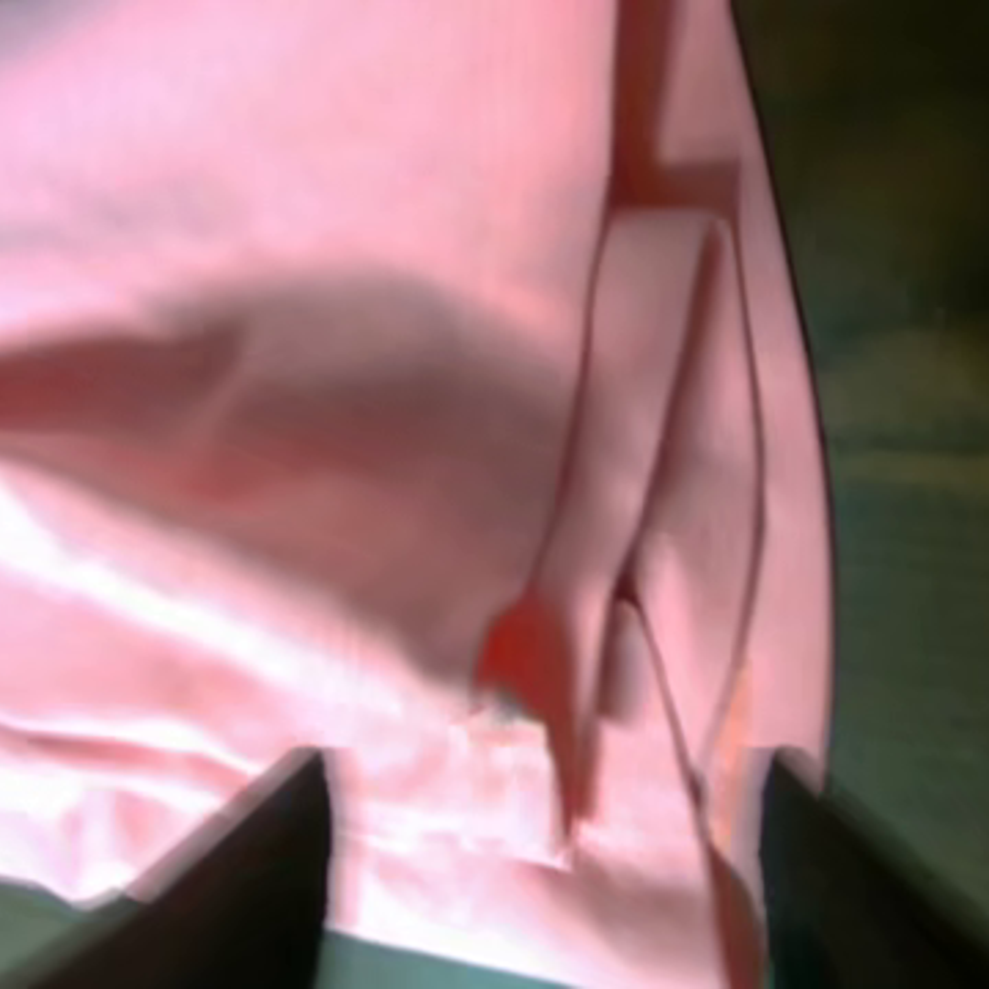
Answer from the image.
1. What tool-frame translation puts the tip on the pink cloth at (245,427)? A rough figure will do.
Left 5 cm, up 2 cm, forward 7 cm
